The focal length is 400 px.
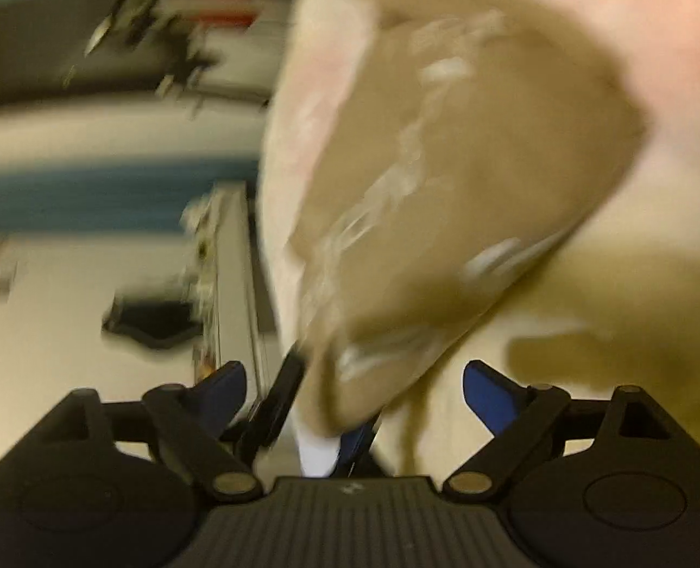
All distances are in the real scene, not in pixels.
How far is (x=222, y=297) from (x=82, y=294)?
0.999 metres

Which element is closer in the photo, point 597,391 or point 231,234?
point 597,391

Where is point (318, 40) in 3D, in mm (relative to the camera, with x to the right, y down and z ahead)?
(-37, -277, 402)

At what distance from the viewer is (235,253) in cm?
165.1

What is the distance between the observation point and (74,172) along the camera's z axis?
171.5 centimetres

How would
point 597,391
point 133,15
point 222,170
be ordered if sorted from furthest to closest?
point 222,170
point 133,15
point 597,391

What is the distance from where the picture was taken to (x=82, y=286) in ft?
6.029

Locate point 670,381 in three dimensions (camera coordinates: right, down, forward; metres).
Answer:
(0.098, 0.031, 0.092)

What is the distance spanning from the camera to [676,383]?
90mm

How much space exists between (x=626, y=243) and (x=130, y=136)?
2138 mm

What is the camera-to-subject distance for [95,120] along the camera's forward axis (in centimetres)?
158.7

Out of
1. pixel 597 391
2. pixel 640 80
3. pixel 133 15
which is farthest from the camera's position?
pixel 133 15

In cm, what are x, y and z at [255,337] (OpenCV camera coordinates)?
(-32.7, 18.4, 136.7)

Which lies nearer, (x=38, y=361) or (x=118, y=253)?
(x=38, y=361)

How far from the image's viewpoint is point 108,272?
1.944m

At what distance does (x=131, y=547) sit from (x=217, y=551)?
0.042 feet

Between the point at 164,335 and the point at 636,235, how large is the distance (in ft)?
5.821

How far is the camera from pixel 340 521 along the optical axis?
5.1cm

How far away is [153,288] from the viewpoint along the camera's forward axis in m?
1.922

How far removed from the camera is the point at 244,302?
1.468 meters

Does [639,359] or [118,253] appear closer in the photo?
[639,359]

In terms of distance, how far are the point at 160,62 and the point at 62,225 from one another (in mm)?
1080

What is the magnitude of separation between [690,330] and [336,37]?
1.256 feet
